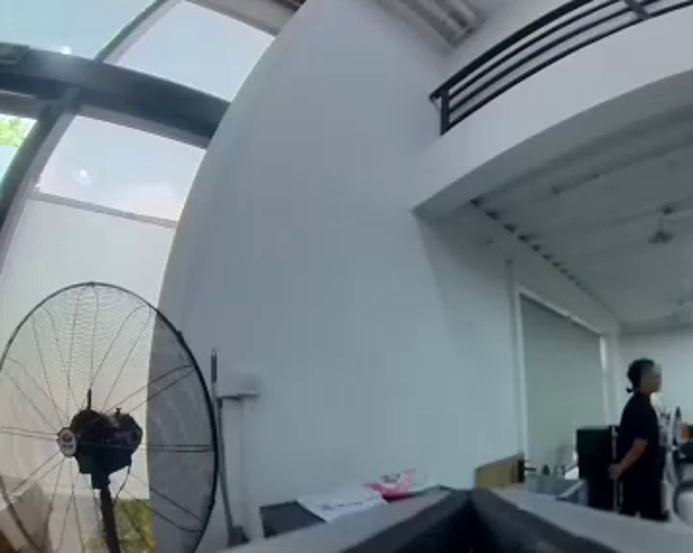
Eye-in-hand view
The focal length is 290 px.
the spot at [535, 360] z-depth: 2.44 m
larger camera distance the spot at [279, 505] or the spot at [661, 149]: the spot at [661, 149]
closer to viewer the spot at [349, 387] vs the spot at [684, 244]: the spot at [349, 387]
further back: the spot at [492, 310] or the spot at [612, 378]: the spot at [612, 378]
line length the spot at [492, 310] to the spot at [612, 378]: 3.93 m
